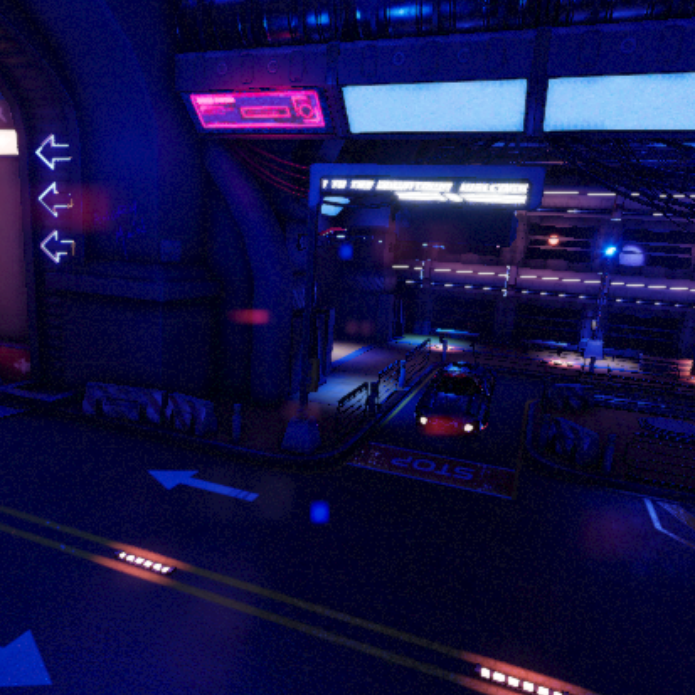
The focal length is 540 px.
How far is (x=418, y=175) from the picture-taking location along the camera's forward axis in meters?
12.3

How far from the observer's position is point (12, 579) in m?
8.45

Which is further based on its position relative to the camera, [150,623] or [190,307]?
[190,307]

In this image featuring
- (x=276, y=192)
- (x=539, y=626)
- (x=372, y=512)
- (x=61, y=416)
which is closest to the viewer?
(x=539, y=626)

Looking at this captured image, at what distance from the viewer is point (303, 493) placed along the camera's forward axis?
40.0 feet

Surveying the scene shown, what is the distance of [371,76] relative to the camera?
44.8 feet

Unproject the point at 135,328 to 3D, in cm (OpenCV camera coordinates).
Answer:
(-640, -54, 1607)

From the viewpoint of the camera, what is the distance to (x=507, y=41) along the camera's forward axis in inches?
493

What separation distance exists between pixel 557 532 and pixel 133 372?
41.0 ft

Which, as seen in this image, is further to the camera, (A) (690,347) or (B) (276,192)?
(A) (690,347)

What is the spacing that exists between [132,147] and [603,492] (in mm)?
15890

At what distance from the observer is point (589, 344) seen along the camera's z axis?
30.6m

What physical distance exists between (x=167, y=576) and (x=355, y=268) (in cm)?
2474

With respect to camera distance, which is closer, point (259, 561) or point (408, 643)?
point (408, 643)

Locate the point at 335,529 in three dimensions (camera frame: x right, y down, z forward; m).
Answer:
(-0.25, 3.68, 10.75)

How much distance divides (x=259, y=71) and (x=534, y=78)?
23.1 feet

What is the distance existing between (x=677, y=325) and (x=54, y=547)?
32.1 m

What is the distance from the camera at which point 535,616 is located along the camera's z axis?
8.58 meters

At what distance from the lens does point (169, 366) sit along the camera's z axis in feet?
53.6

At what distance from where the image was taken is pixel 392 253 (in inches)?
1300

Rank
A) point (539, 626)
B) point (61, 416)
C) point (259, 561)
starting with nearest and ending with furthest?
point (539, 626) → point (259, 561) → point (61, 416)

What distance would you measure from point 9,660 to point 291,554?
450 cm

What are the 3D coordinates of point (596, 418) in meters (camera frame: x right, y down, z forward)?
(8.76, 2.52, 19.15)
